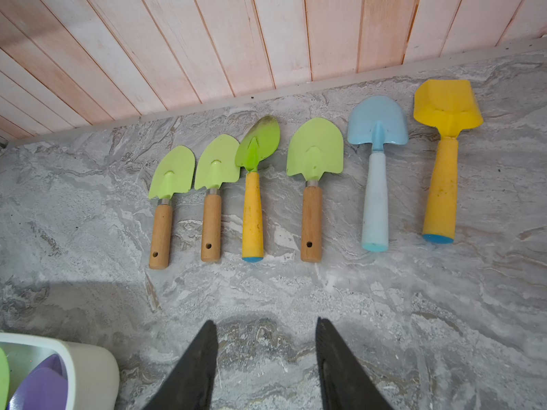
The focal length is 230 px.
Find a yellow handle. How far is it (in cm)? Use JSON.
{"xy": [442, 195], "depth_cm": 22.3}
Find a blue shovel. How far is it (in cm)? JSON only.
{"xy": [376, 121], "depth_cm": 28.2}
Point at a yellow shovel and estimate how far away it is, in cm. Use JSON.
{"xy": [447, 108], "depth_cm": 25.4}
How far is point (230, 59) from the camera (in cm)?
36.5
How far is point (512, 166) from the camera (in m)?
0.242
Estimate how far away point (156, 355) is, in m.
0.265
